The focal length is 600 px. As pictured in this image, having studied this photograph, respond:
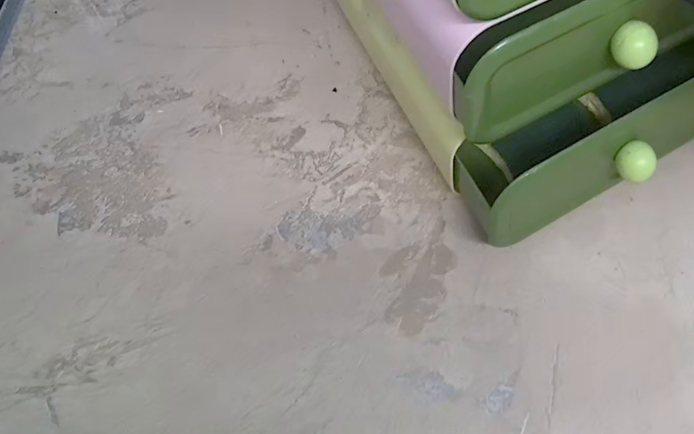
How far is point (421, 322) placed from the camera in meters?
0.359

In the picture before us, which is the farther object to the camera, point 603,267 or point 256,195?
point 256,195

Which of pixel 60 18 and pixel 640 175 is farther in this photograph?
pixel 60 18

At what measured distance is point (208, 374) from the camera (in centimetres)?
37.1

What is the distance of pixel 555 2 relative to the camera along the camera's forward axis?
25.8 centimetres

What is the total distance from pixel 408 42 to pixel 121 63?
0.916ft

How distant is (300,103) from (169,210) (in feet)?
0.368

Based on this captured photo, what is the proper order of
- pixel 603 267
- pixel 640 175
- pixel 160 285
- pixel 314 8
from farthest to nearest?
pixel 314 8, pixel 160 285, pixel 603 267, pixel 640 175

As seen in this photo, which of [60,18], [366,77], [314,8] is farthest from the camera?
[60,18]

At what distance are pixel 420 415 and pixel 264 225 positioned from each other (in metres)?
0.152

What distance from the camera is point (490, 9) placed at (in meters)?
0.245

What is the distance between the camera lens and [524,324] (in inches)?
13.59

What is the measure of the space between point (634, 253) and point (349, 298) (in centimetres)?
17.8

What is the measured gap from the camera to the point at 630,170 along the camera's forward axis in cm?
31.9

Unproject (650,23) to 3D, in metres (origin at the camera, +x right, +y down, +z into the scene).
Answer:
(0.160, -0.095, 0.284)

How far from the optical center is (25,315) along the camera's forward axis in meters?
0.412

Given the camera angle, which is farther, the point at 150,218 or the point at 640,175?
the point at 150,218

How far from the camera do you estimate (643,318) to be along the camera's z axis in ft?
1.091

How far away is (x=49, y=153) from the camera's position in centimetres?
47.1

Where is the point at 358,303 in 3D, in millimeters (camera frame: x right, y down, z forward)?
(9, 47, 372)

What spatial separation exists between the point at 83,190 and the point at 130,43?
0.129m

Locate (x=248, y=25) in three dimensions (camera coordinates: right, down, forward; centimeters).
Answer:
(-7.7, -14.8, 49.8)

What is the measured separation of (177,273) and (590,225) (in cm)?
26.1
